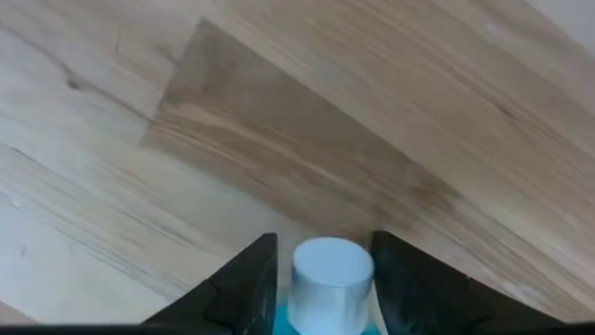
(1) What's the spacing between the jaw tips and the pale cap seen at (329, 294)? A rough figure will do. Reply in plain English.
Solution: Around 2 cm, I'd say.
